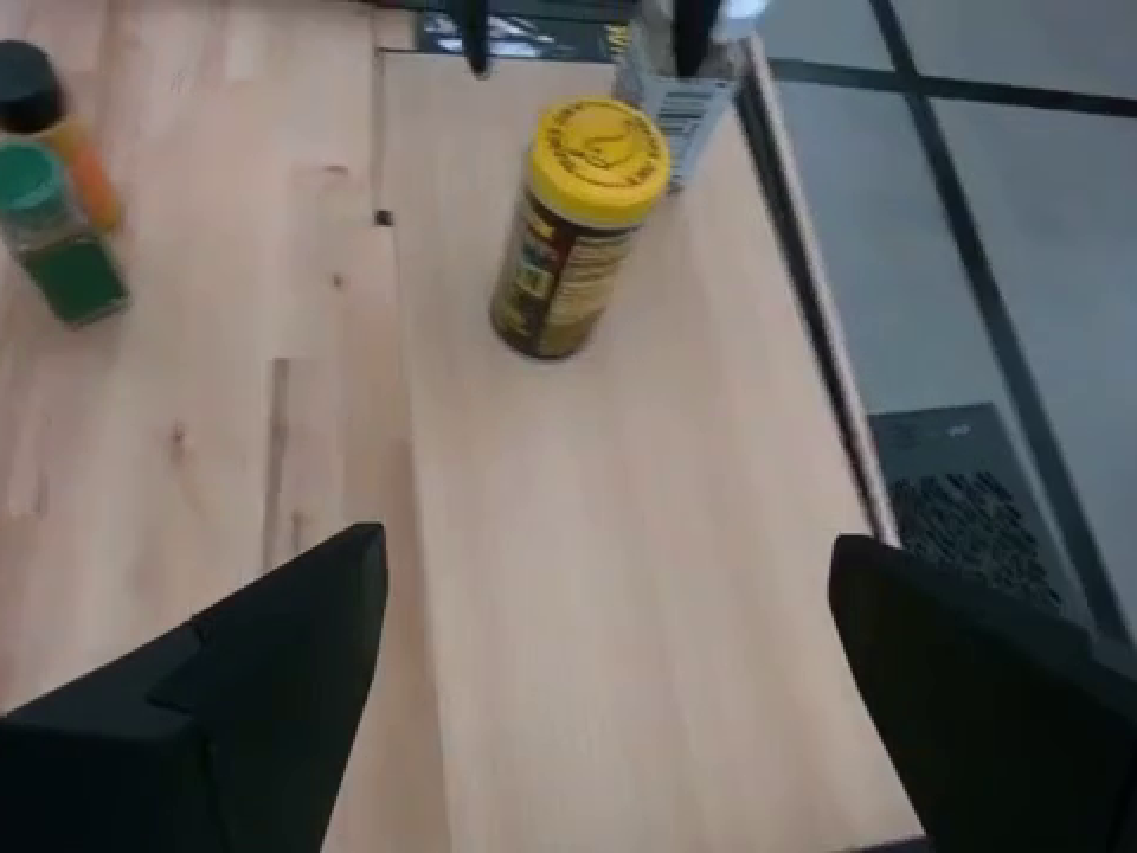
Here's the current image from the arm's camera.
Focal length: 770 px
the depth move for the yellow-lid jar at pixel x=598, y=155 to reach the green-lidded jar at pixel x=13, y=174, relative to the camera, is farther
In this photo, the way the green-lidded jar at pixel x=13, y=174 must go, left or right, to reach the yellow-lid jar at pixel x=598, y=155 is right.
